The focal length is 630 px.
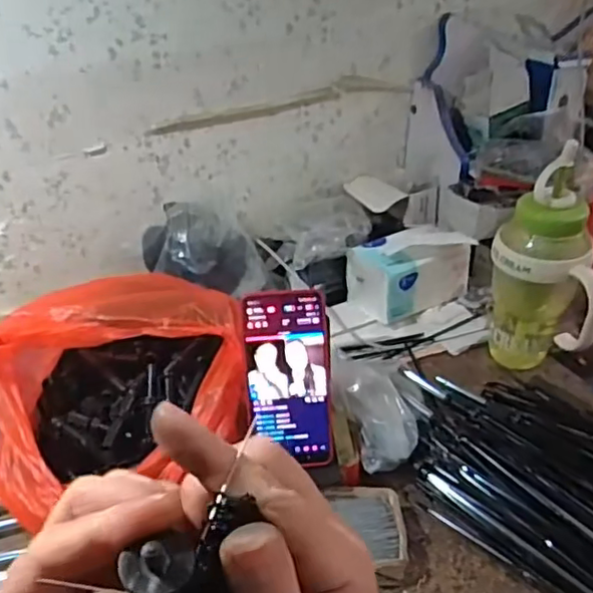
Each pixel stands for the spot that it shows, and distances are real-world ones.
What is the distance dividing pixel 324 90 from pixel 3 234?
469 millimetres

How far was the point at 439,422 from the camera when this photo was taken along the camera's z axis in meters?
0.65

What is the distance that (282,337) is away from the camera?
57.4cm

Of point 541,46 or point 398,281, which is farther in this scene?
point 541,46

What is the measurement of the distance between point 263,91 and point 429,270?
324 millimetres

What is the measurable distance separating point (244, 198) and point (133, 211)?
0.532ft

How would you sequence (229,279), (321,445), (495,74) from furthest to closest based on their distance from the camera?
(495,74)
(229,279)
(321,445)

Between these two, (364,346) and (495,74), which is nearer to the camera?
(364,346)

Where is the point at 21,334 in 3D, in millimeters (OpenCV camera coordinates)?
(-249, 36, 567)

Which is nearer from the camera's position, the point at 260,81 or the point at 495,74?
the point at 260,81

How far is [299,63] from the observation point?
881mm

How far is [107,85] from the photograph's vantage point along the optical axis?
2.539ft

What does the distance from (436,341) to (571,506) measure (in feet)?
1.05

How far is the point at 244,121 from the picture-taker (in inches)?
34.74

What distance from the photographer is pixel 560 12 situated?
1.04 meters

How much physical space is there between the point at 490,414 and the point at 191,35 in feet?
1.83

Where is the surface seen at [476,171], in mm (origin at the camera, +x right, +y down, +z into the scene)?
(252, -172, 912)

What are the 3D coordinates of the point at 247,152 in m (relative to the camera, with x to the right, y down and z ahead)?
(-0.068, -0.196, 0.904)

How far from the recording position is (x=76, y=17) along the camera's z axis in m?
0.72

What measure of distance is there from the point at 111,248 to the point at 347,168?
0.38 m

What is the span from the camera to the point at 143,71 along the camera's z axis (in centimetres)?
78.7

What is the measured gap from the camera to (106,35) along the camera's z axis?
748mm

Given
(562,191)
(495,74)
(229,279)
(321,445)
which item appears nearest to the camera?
(321,445)
